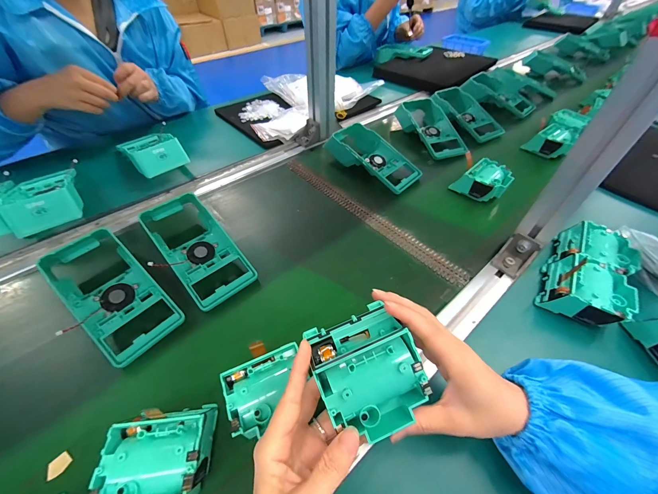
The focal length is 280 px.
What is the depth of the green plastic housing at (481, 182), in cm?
49.2
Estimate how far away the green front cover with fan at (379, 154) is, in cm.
54.0
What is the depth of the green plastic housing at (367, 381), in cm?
21.4
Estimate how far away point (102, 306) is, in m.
0.316
